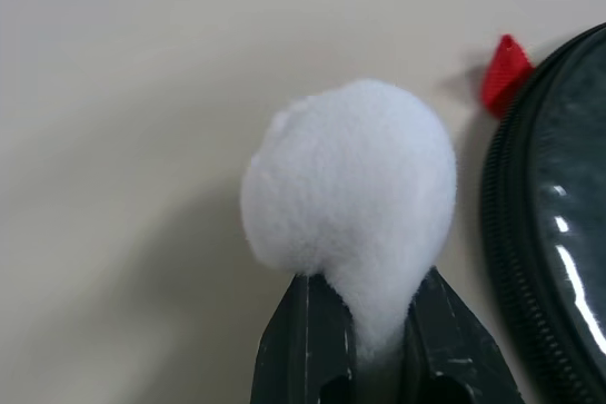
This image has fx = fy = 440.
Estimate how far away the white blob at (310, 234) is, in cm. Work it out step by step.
Actual size ≈ 3.2 cm
Edges: (242, 214), (427, 270)
Size in the image = √((427 − 242)² + (270 − 214)²) = 193 px
Distance from the camera = focal length × actual size / size in the image = 440 × 3.2 / 193 = 7.3 cm
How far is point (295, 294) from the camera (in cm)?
7.1
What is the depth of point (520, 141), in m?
0.12
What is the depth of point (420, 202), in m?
0.07
